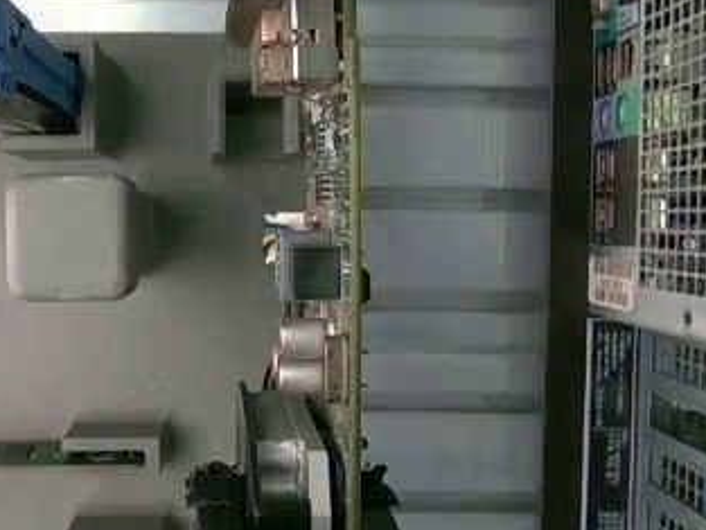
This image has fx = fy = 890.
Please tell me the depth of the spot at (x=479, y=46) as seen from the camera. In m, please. About 0.349m.
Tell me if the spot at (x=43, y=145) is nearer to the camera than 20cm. no
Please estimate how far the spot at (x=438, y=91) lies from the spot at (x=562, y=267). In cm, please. About 8.1cm apart.
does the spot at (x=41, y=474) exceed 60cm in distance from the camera no
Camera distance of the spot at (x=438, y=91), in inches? Approximately 13.7in.
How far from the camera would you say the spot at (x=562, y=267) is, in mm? 341mm, roughly.
